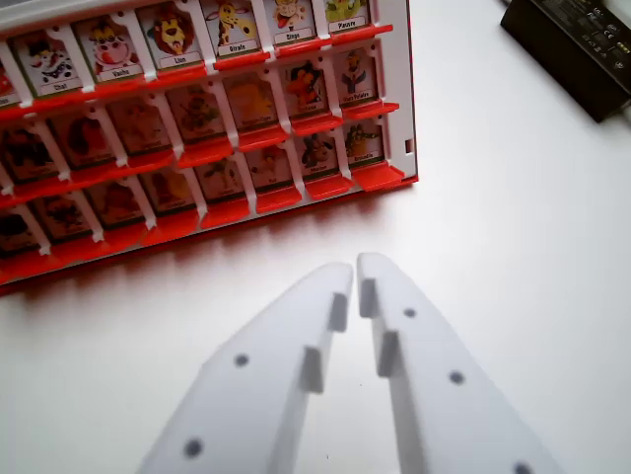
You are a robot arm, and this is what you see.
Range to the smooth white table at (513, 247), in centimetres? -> 22.8 centimetres, roughly.
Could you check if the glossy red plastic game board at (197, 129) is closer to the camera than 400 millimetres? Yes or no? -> Yes.
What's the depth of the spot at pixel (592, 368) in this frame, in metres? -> It's about 0.203 metres away.
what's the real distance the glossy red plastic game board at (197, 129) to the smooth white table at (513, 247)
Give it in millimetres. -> I get 213 millimetres.
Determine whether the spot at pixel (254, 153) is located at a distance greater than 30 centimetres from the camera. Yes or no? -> No.
